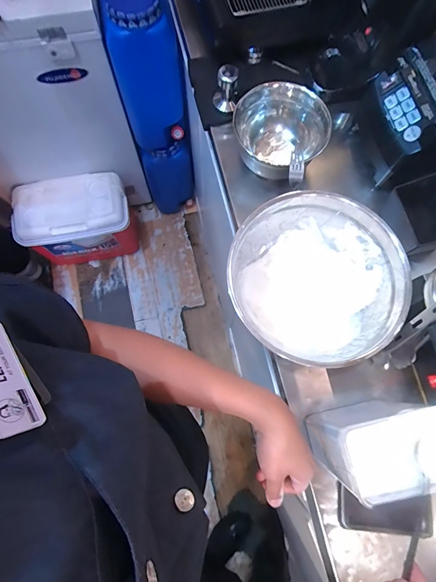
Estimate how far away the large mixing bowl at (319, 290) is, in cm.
51.9
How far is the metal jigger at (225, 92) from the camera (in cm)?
65.4
